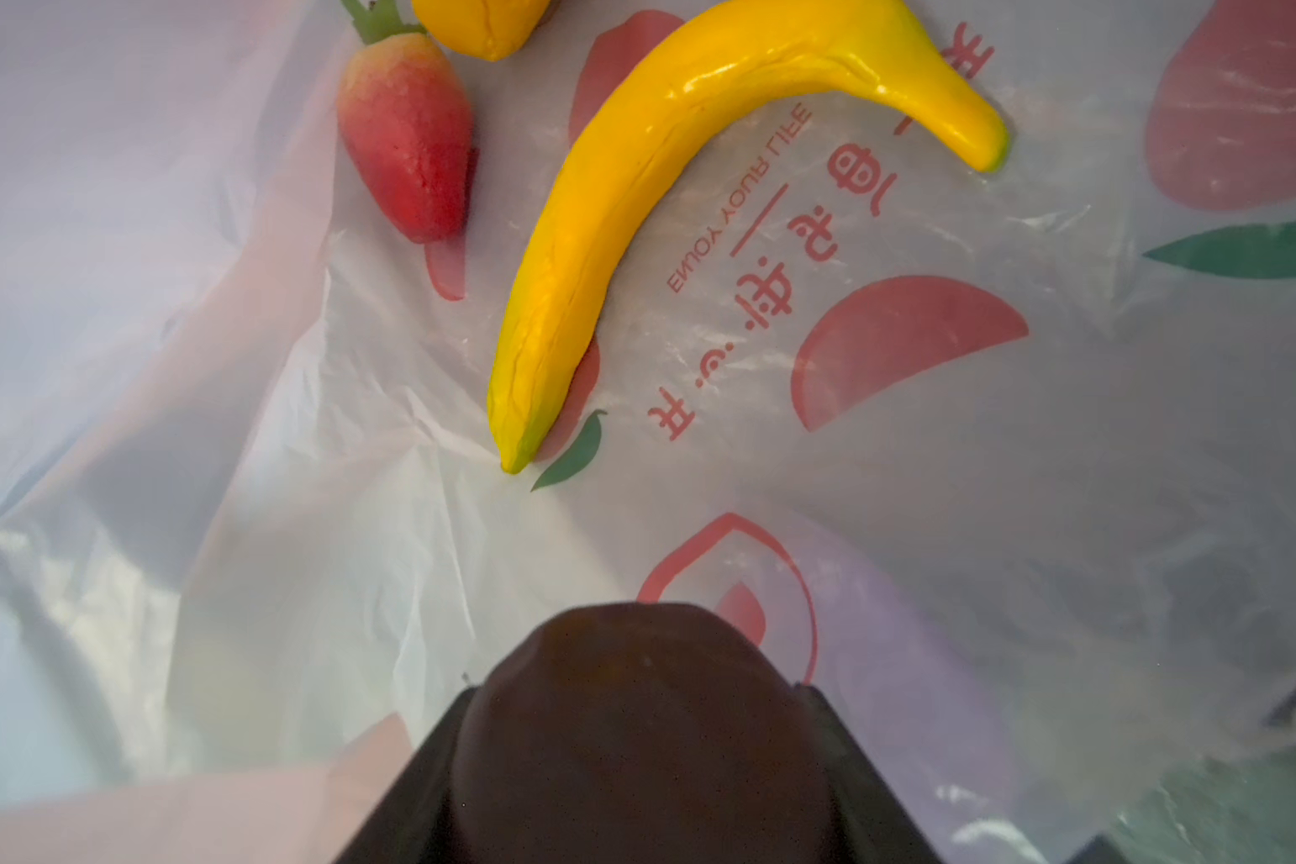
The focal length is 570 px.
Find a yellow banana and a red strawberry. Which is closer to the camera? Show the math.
Yellow banana: at (796, 40), depth ≈ 15.5 cm
Red strawberry: at (403, 110), depth ≈ 21.4 cm
Depths: 15.5 < 21.4
Closer to the camera: yellow banana
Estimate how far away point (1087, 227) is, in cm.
13.6
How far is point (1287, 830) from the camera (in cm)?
12.2
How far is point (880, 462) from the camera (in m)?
0.16
